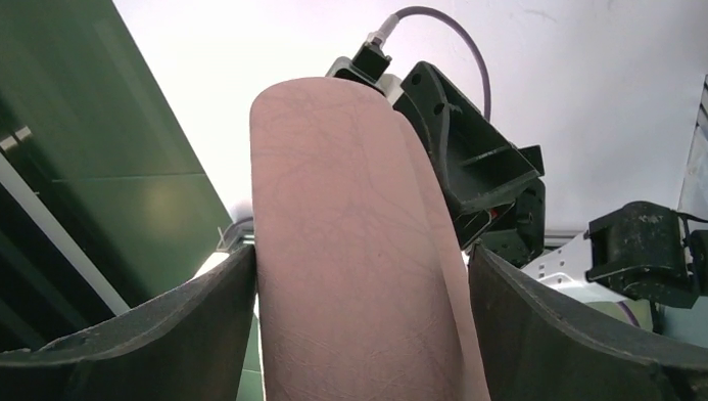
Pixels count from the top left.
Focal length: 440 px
What's the distance to point <196, 339> from the camera position in centimetres? Leave out the unit.
9.4
Could you tell me how far apart the case at <350, 299> and point <100, 277> really are in centimetres? Leave out the unit.
205.5
Now determine: the case at <350, 299> or point <616, 288>, which is farther from the camera?
point <616, 288>
Estimate depth: point <242, 180>. Measure in centimetres. Leave out the unit.
101.2
